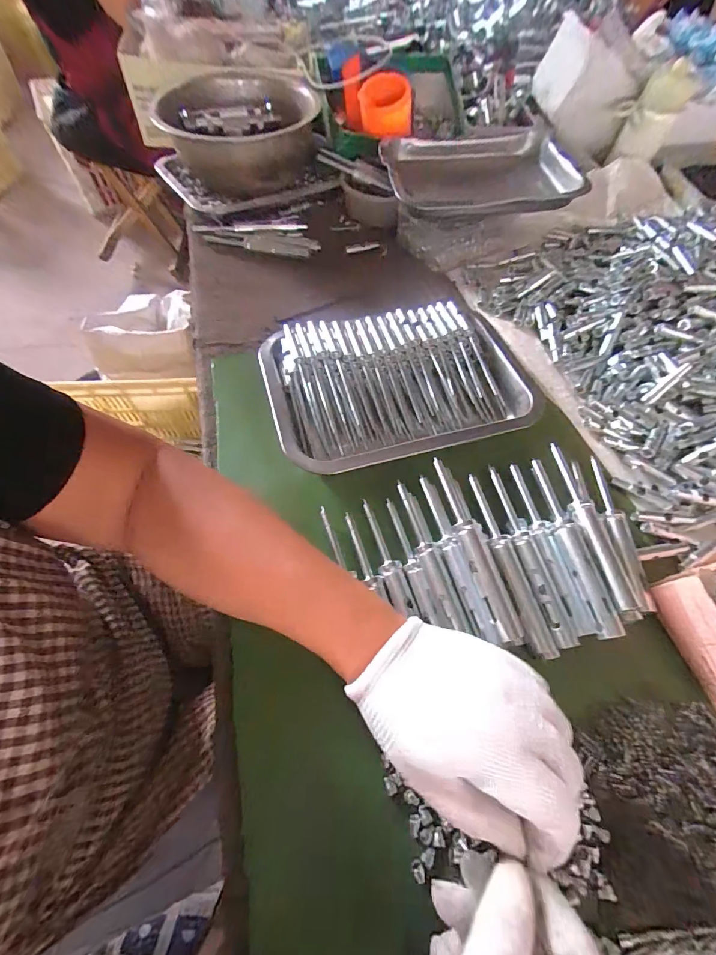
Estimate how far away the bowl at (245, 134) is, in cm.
55.7
